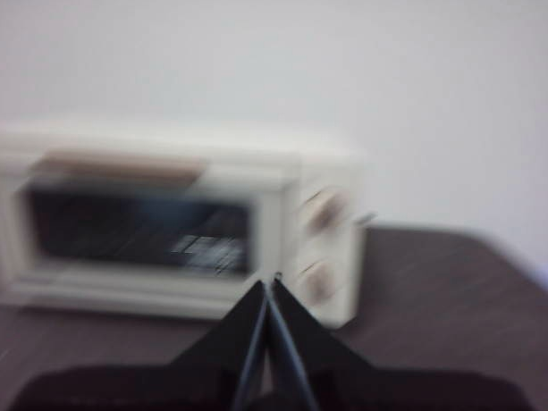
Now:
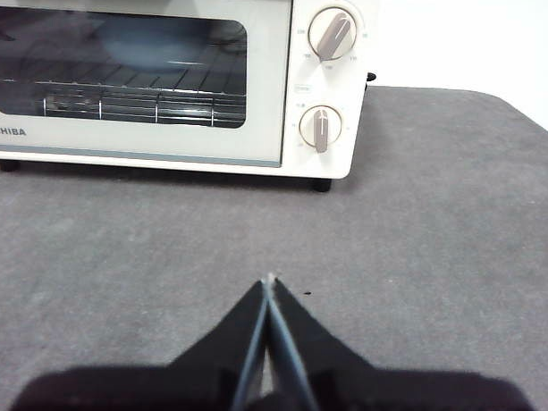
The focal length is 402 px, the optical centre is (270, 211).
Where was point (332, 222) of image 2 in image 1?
hidden
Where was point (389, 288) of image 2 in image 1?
out of view
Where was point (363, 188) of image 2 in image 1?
[362, 333]
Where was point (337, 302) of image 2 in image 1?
out of view
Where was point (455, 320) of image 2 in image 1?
out of view
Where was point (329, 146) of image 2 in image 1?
[328, 298]
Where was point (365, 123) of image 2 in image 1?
[363, 264]
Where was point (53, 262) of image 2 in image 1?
hidden
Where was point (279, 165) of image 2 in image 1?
hidden
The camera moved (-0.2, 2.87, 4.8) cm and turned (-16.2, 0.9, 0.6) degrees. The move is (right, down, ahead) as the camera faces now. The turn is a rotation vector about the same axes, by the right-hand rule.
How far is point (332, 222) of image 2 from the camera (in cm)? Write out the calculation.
Same point in image 1: hidden, so can't triangulate
Estimated depth ≈ 36.7 cm
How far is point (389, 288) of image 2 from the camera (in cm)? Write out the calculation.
Same point in image 1: out of view, so can't triangulate
Estimated depth ≈ 30.2 cm
